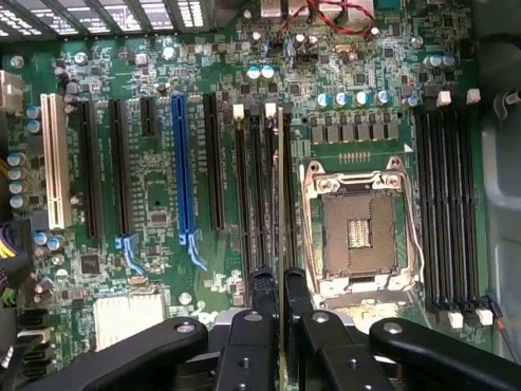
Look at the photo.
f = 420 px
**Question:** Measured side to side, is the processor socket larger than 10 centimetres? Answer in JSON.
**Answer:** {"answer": false}

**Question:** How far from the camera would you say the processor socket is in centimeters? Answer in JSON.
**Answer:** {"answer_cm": 28.4}

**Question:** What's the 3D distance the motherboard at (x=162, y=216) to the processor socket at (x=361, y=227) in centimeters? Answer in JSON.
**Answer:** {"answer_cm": 13.6}

